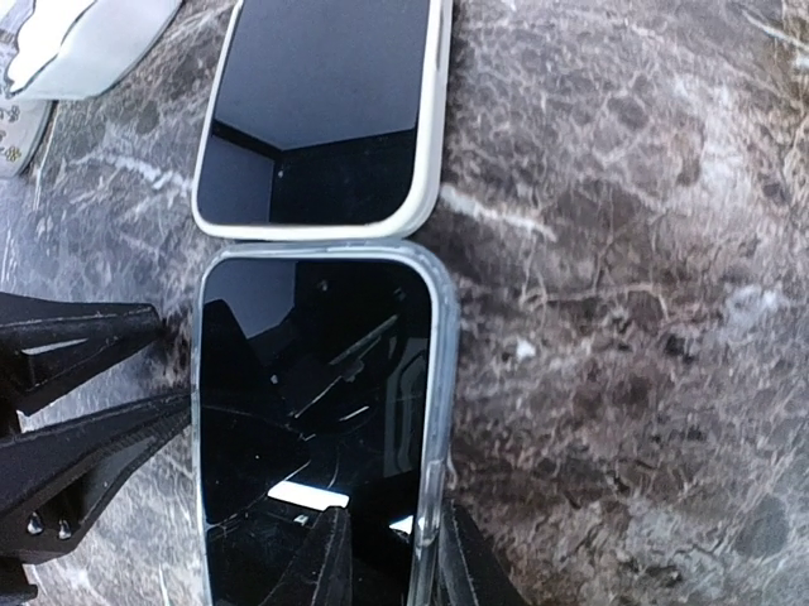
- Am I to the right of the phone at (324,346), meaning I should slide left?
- yep
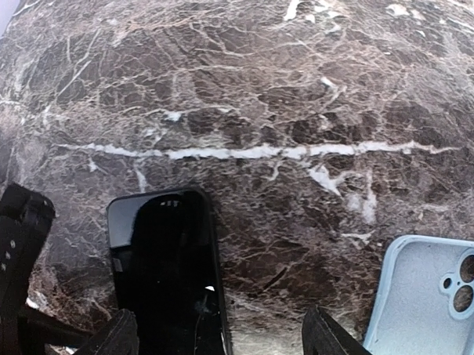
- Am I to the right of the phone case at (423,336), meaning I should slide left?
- nope
